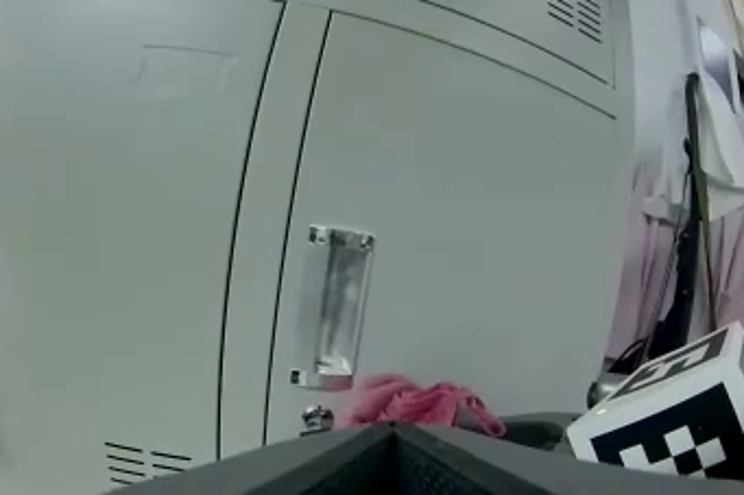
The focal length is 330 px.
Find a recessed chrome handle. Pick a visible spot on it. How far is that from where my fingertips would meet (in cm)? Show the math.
Where the fingertips would meet: pixel (407, 415), depth ≈ 11.0 cm
Recessed chrome handle: pixel (339, 254), depth ≈ 20.5 cm
Ahead = object depth - fingertip depth = 20.5 - 11.0 = 9.5 cm
Right of the fingertips ≈ -3.7 cm
Down from the fingertips ≈ -6.0 cm
Distance = sqrt(ahead^2 + right^2 + down^2) = sqrt(9.5^2 + (-3.7)^2 + (-6.0)^2) = 11.8 cm
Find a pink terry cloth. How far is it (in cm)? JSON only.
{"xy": [387, 395], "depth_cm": 20.8}
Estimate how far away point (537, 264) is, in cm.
24.4
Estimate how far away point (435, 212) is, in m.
0.219
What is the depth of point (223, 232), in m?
0.186
